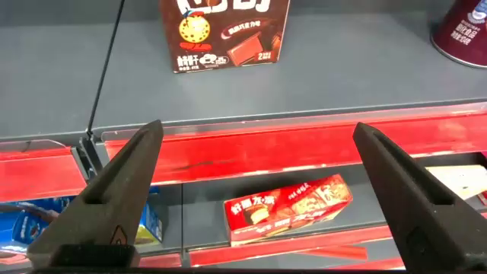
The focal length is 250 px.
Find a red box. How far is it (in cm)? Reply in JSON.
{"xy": [288, 209], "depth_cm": 46.7}
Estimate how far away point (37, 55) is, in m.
0.219
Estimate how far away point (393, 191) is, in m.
0.091
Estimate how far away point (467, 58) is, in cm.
21.7
